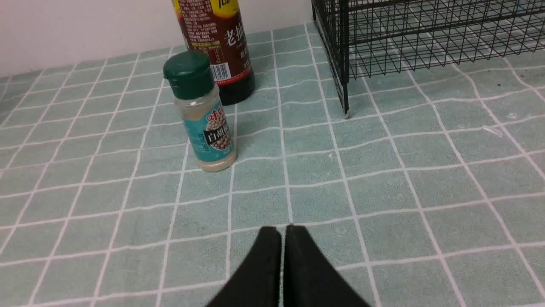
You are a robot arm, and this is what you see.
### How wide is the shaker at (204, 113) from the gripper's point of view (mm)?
34 mm

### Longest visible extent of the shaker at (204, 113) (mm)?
106 mm

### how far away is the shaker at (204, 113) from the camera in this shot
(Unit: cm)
30.8 cm

